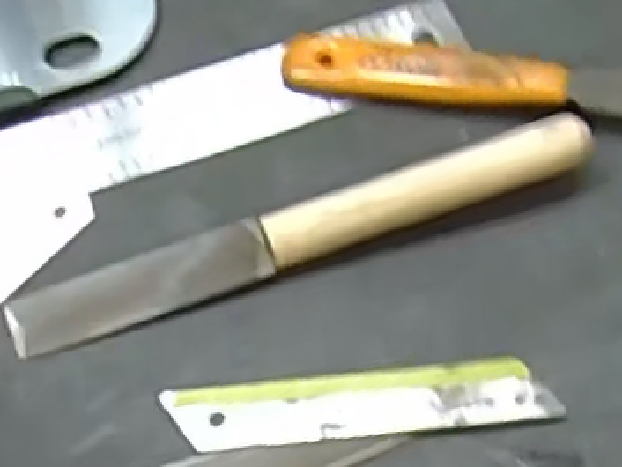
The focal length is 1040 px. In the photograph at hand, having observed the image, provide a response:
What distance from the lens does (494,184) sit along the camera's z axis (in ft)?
0.991

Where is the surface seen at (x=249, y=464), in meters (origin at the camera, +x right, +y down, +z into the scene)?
(-0.016, 0.060, 0.272)

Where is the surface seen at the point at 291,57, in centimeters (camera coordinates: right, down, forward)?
(-0.6, -5.6, 33.1)

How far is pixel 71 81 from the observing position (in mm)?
316

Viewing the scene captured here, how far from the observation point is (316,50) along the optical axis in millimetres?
329

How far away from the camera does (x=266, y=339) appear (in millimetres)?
291

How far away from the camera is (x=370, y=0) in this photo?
0.343m

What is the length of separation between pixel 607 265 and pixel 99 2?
17.6cm

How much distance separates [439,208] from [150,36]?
0.107 metres

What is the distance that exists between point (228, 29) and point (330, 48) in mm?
34

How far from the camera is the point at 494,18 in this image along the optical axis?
1.148ft

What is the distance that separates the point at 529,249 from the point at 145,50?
13.2 centimetres

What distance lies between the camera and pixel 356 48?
327mm

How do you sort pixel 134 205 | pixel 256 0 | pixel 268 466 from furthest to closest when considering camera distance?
pixel 256 0, pixel 134 205, pixel 268 466

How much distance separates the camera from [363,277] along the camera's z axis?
29.9 cm

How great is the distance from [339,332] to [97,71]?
11.0 centimetres

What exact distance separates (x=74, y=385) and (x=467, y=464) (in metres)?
0.107

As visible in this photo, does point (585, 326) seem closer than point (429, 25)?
Yes

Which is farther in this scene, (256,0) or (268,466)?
(256,0)

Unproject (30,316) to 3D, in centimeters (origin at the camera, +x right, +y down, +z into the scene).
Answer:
(-7.8, 2.3, 28.5)

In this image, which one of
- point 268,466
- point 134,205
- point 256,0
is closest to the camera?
point 268,466

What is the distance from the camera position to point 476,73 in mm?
324

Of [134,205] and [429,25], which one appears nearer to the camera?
[134,205]
